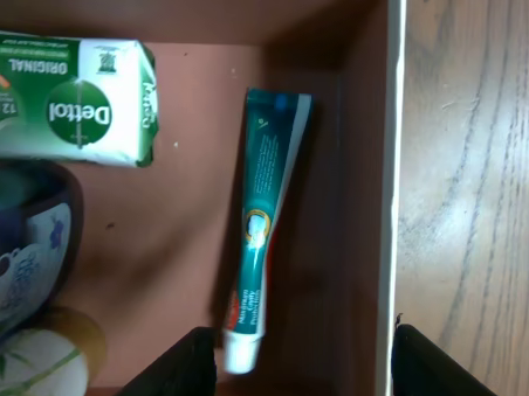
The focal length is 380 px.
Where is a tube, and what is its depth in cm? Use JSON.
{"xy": [277, 111], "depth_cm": 18.7}
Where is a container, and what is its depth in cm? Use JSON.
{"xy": [314, 47], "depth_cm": 19.3}
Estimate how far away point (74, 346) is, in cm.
18.2
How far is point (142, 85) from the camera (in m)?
0.172
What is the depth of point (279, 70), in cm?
19.7
